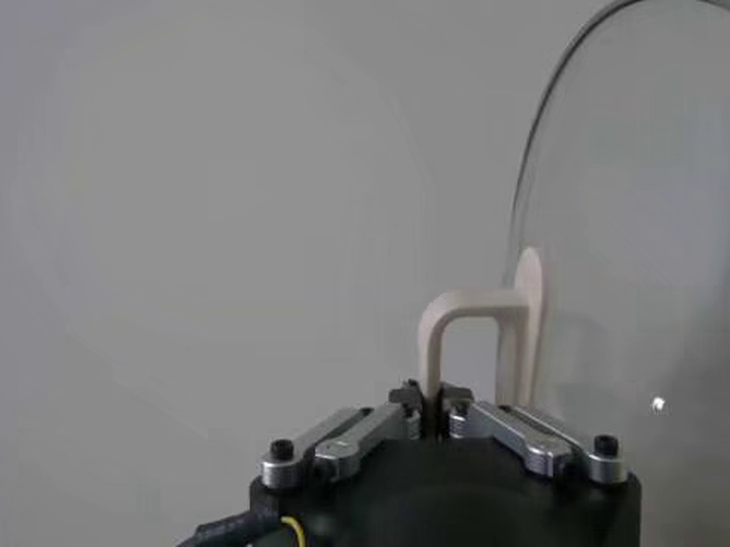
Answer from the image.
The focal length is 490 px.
- Camera distance of point (79, 241) (millimetres)?
= 672
- Checking: how far is point (425, 225) from my camera right now (millimetres)?
= 574
- Let me know whether point (244, 281) is farther from the camera than 400 mm. Answer yes or no.
= yes
- Need depth of point (351, 225) from the camera. Give it in millimetres.
= 593
- What's the z-distance of point (414, 162) from the camera (millimetres)?
= 554
- Point (79, 241) is how far from point (425, 225) (millimetres)?
= 459
- the camera and point (226, 492) more than 1800 mm apart? Answer yes or no.
= no
